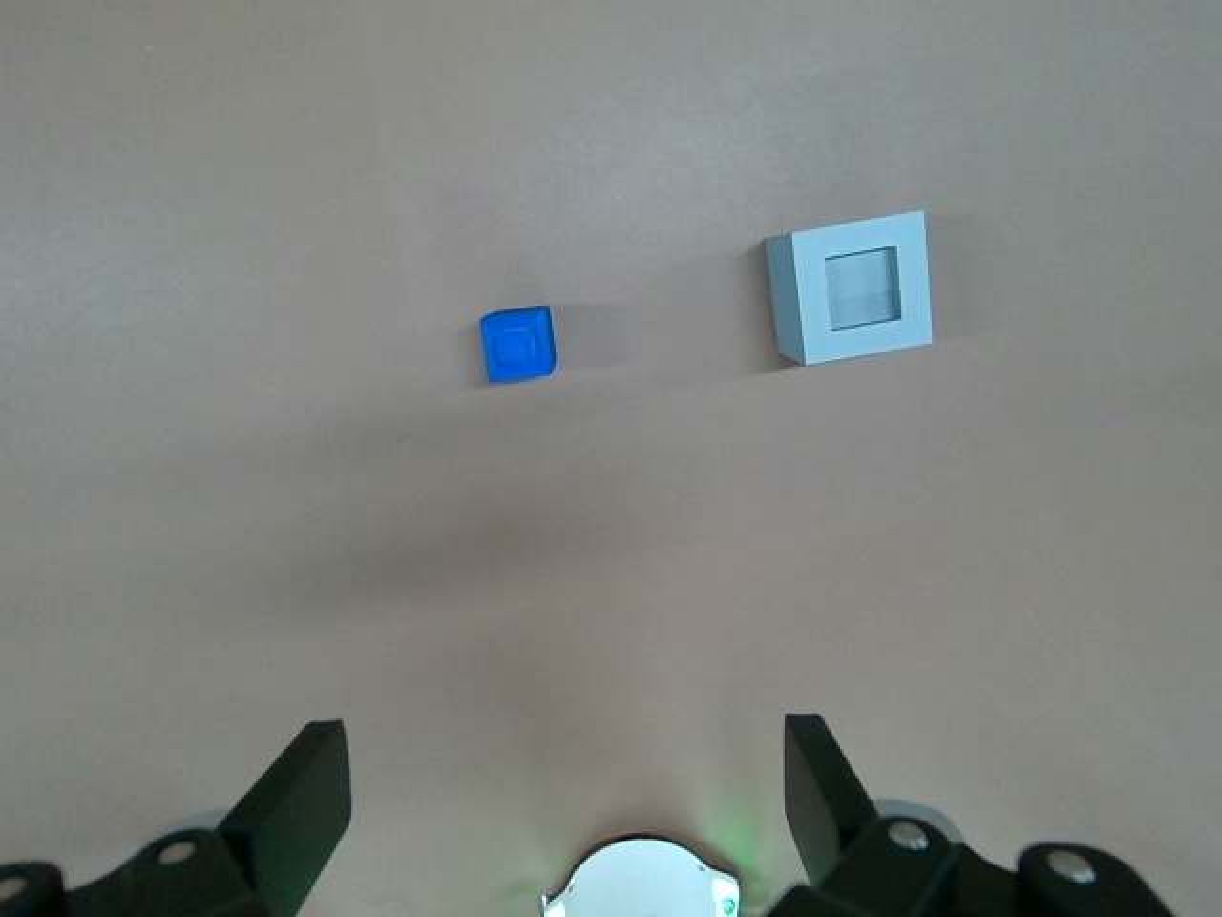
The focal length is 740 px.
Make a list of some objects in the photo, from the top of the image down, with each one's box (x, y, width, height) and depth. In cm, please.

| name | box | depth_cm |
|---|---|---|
| light blue square block | [766, 212, 168, 153] | 51.2 |
| blue cube | [479, 306, 77, 78] | 50.4 |

